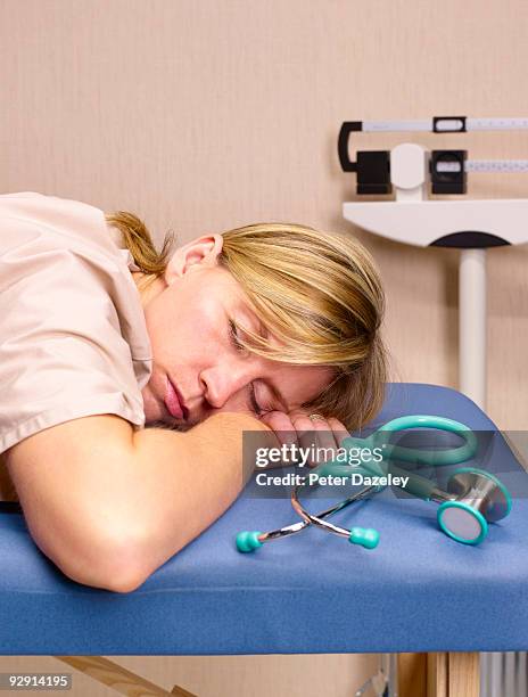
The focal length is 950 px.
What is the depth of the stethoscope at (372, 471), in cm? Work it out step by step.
Edges: (241, 532), (495, 522)
Physical span ≈ 22.7 cm
Apparent span = √((495 - 241)² + (532 - 522)²) = 254 px
Distance from the camera = focal length × physical span / apparent span = 950 × 22.7 / 254 = 84.9 cm
